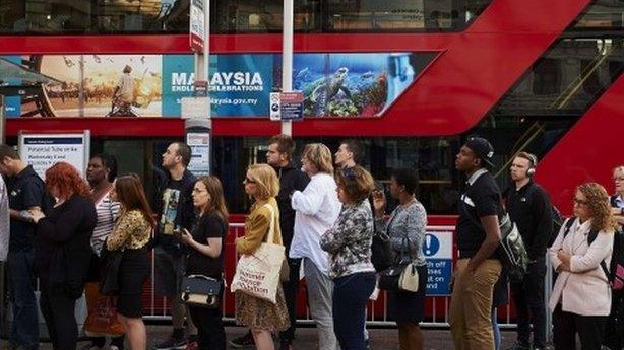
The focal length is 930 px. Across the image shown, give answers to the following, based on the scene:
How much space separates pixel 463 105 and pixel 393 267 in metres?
3.48

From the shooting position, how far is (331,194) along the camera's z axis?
7.48 metres

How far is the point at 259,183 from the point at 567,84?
452cm

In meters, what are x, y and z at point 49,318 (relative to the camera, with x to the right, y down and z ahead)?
(-2.17, 1.18, 7.68)

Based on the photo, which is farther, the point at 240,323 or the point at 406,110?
the point at 406,110

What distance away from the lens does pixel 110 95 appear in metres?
10.3

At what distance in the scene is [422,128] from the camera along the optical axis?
402 inches

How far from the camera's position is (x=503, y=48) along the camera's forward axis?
10.2 meters

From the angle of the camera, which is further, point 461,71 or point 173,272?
point 461,71

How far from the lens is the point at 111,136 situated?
34.1ft

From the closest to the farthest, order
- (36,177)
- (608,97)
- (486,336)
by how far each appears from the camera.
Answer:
(486,336)
(36,177)
(608,97)

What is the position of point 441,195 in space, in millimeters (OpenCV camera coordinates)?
(1423, 223, 10276)

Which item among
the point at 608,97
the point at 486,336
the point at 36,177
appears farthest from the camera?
the point at 608,97

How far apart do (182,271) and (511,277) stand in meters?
3.07

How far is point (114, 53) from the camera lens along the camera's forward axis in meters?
10.4

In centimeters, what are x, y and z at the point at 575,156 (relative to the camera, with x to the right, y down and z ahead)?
(286, -20, 1018)

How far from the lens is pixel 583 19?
401 inches

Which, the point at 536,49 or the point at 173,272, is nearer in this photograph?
the point at 173,272

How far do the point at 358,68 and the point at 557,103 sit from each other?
2201 millimetres

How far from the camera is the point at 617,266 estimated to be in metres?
7.00

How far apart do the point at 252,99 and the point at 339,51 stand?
3.64 ft

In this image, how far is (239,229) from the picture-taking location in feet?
33.2

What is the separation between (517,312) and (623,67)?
124 inches
